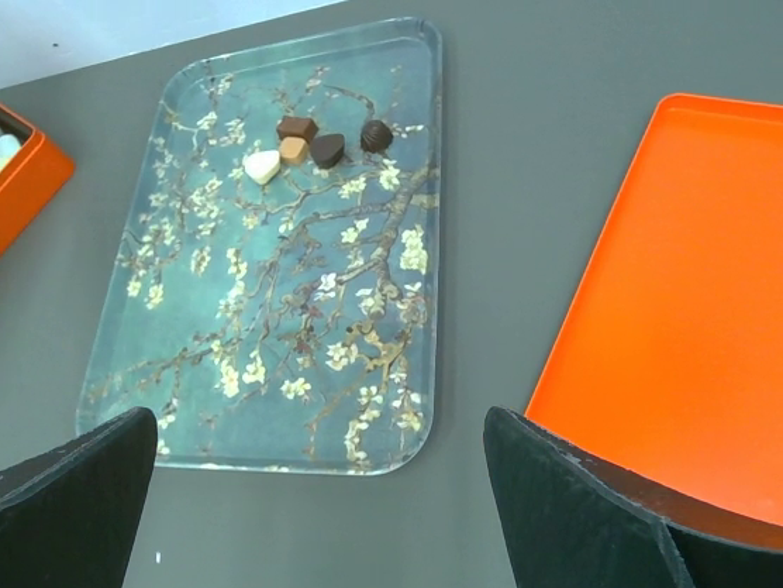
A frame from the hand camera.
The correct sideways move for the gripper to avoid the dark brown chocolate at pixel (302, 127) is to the right.
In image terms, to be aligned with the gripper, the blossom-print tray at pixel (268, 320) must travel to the right.
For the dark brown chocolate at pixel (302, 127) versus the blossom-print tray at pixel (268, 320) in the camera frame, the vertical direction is up.
